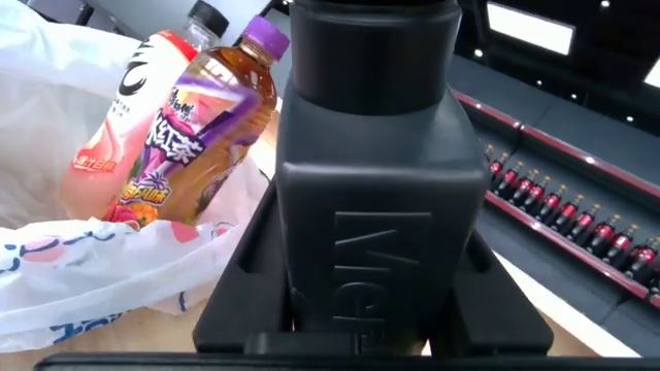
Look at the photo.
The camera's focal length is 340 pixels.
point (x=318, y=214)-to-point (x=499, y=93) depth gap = 2.17 m
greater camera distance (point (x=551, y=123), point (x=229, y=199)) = point (x=551, y=123)
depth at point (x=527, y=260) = 1.87 m
